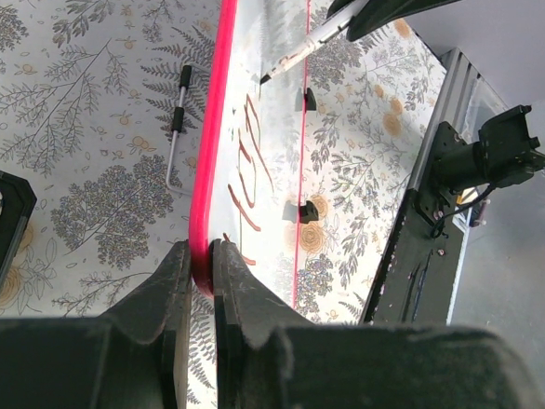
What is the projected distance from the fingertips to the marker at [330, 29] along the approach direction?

0.129 meters

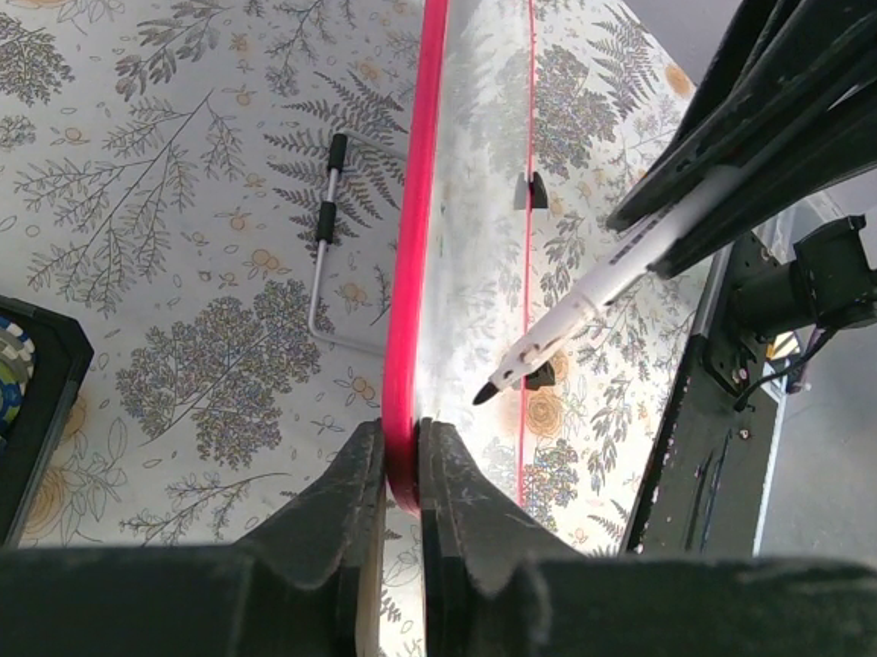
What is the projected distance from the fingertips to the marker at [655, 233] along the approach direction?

0.038 meters

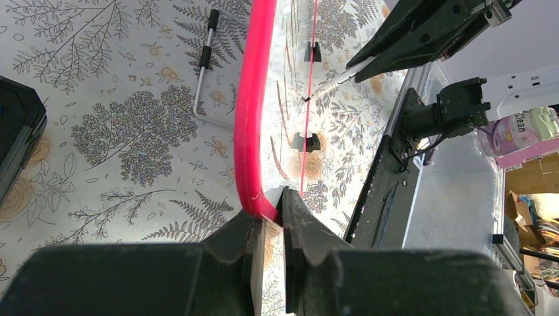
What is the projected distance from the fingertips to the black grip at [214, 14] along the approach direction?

0.278 meters

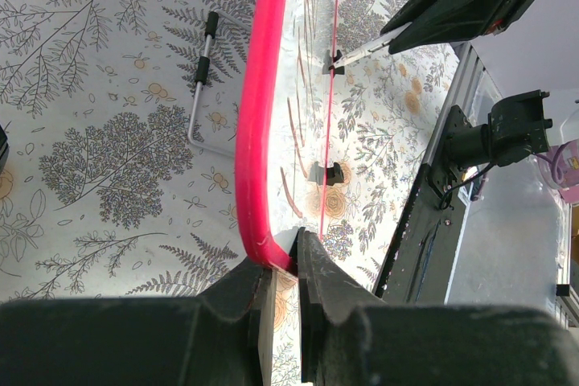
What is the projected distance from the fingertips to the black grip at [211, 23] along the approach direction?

0.272 meters

